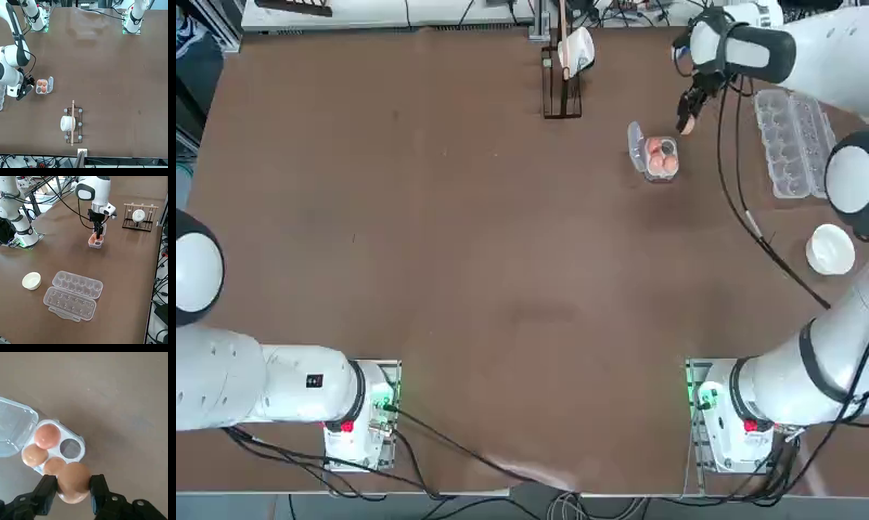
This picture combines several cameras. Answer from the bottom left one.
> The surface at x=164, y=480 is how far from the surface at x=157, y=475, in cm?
2.1 centimetres or so.
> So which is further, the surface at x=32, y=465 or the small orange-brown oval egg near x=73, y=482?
The surface at x=32, y=465 is the farther one.
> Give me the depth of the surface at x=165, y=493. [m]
0.298 metres or so.
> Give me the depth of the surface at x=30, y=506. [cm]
Its depth is about 9.2 centimetres.
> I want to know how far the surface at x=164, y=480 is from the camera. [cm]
Looks like 29.1 centimetres.
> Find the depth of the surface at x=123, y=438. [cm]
Estimated at 27.4 centimetres.
